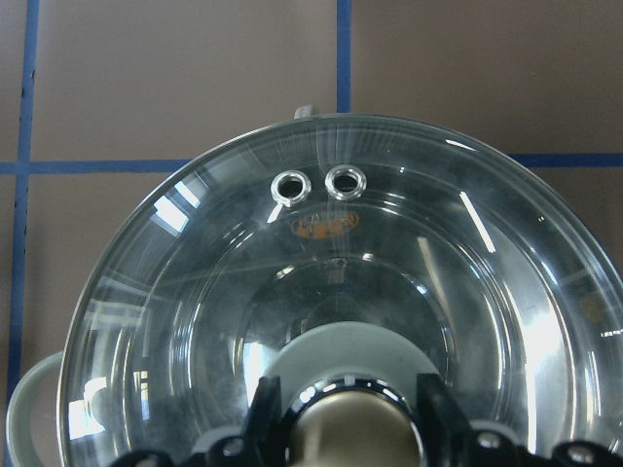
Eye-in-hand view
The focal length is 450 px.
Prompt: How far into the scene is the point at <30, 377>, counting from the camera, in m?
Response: It's roughly 0.208 m from the lens.

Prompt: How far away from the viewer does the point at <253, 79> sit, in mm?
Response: It's about 334 mm away.

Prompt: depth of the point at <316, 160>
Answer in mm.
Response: The camera is 202 mm from the point at <316, 160>.

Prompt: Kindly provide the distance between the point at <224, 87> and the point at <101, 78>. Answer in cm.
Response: Just about 9.5 cm.

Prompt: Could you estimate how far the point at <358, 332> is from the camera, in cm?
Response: That's 15.6 cm.

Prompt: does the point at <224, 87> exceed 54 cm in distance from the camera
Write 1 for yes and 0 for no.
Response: 0

